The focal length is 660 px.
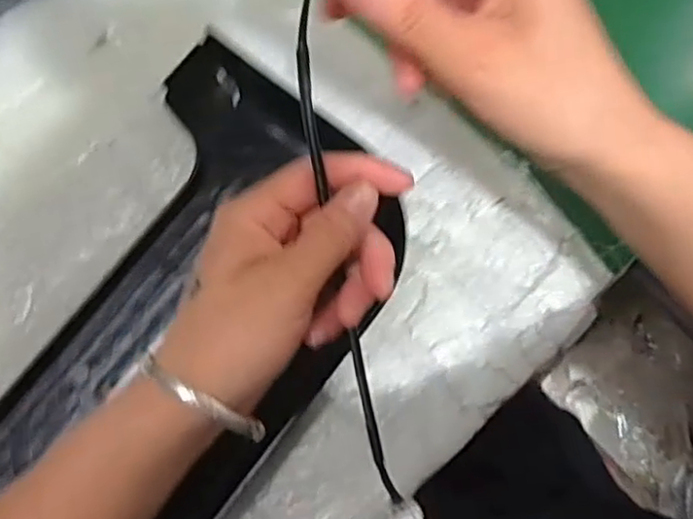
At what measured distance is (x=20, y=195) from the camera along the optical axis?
41.5 cm

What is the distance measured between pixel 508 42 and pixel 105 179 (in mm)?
286

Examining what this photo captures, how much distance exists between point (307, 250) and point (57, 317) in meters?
0.218

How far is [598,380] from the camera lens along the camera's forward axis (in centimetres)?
103.1

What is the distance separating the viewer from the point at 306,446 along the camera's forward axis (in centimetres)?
39.1

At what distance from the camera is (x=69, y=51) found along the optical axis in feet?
1.414

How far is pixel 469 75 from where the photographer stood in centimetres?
23.5

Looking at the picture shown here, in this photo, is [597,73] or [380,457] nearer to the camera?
[597,73]

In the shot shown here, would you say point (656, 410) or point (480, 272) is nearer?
point (480, 272)

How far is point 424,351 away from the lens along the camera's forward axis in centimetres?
40.1

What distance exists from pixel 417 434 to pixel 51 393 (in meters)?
0.213

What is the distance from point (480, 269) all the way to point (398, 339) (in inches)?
2.67

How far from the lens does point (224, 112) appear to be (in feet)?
1.353

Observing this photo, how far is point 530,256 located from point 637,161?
172mm

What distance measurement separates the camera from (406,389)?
0.396 m

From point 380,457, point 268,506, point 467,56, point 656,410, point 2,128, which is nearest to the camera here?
point 467,56

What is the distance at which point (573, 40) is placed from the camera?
23.0 centimetres

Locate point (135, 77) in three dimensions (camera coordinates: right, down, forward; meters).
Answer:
(-0.139, -0.121, 0.434)

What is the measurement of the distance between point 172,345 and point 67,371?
16.4 centimetres

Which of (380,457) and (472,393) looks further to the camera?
(472,393)

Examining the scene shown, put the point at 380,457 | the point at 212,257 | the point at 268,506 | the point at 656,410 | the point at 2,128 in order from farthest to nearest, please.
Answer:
1. the point at 656,410
2. the point at 2,128
3. the point at 268,506
4. the point at 380,457
5. the point at 212,257

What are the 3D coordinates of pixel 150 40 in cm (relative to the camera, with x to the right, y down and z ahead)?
(-13.1, -14.7, 43.6)

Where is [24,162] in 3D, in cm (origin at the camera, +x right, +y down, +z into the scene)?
(-20.6, -6.2, 42.1)
